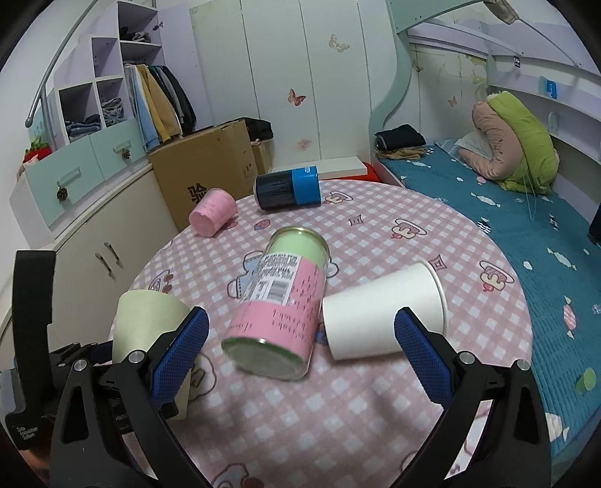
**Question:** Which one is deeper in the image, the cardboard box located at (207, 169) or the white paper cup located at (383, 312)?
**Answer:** The cardboard box

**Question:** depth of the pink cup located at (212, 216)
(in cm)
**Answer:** 36.5 centimetres

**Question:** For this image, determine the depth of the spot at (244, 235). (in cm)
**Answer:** 37.2 centimetres

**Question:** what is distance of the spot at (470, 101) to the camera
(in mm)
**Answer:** 1233 millimetres

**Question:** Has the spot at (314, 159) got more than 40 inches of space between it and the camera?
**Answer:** Yes

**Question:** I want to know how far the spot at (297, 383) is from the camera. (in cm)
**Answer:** 17.0 centimetres

